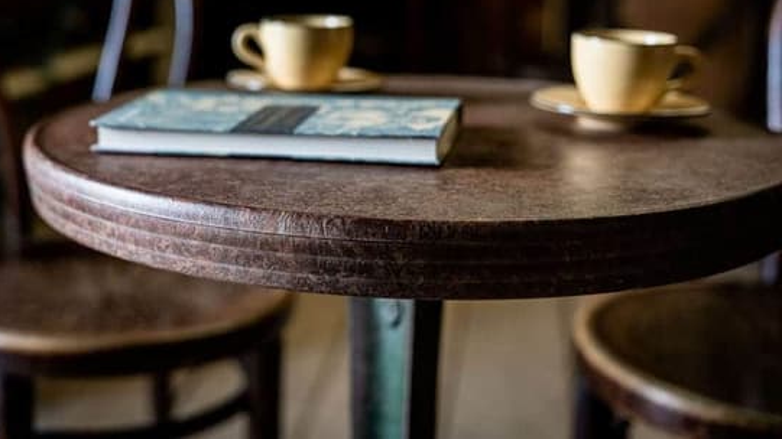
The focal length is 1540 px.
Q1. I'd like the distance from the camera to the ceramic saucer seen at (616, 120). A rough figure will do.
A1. Its depth is about 120 centimeters.

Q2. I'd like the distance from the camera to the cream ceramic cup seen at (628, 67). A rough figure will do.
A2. Its depth is about 118 centimeters.

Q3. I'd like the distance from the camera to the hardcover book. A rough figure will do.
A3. Its depth is about 110 centimeters.

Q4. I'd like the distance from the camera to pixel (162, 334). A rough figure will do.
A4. Its depth is about 131 centimeters.

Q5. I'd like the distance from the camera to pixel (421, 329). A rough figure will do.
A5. Its depth is about 113 centimeters.

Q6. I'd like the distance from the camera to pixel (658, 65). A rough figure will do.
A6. Its depth is about 118 centimeters.

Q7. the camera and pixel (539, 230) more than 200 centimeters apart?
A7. No

